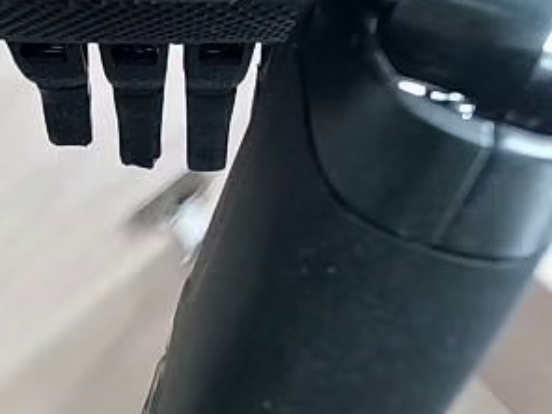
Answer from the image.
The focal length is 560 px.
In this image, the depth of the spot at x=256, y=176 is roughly 6.5 cm.
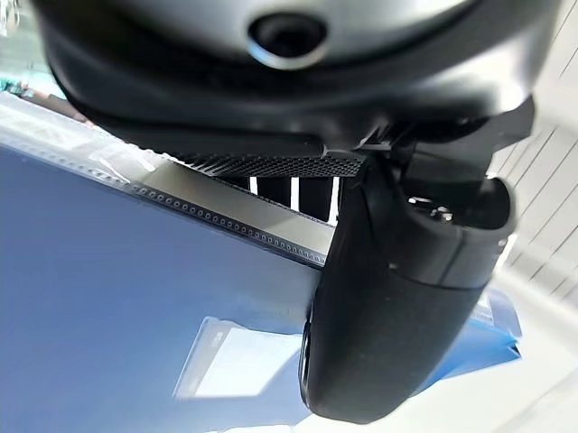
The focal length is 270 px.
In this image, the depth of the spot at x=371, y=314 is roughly 6.4 cm.
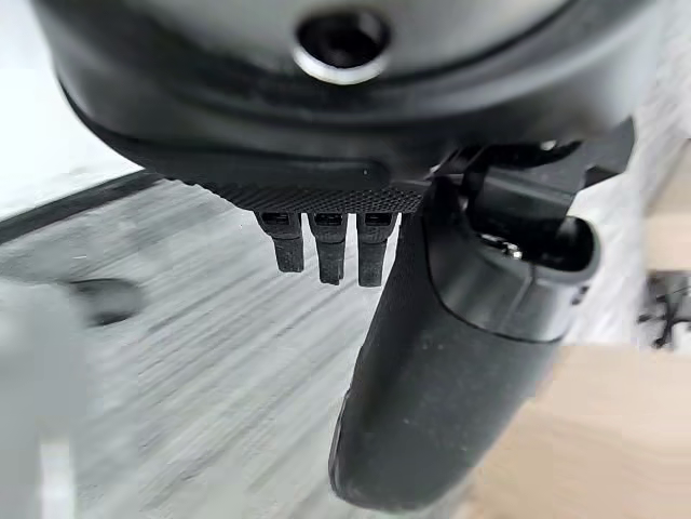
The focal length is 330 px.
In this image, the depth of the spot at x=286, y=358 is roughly 64.9 cm.
